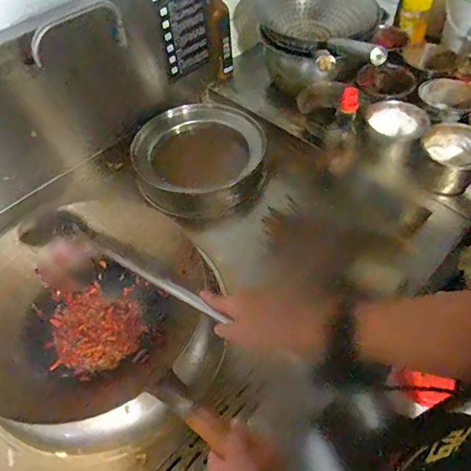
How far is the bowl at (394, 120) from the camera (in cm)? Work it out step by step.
Edges: (365, 115), (430, 124)
Actual size ≈ 15.0 cm
Size in pixels = √((430 - 365)² + (124 - 115)²) = 66 px
Focal length ≈ 410 px
Distance from the camera = focal length · actual size / size in pixels = 410 · 15.0 / 66 = 93.2 cm
